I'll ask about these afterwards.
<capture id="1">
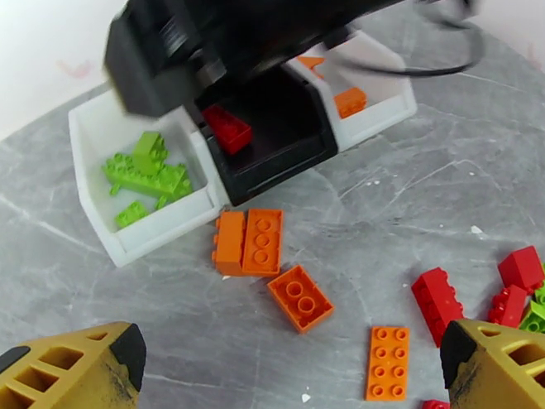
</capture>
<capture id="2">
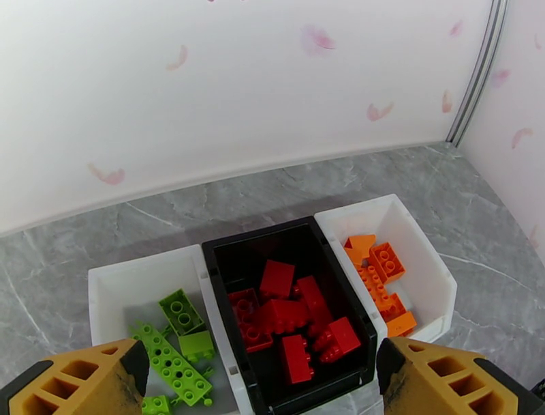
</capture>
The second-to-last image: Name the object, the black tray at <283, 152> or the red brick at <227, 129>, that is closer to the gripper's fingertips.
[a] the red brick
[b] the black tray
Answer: b
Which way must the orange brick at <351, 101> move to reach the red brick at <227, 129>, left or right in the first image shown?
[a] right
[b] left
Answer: b
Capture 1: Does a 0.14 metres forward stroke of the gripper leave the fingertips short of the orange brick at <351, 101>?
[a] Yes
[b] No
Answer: a
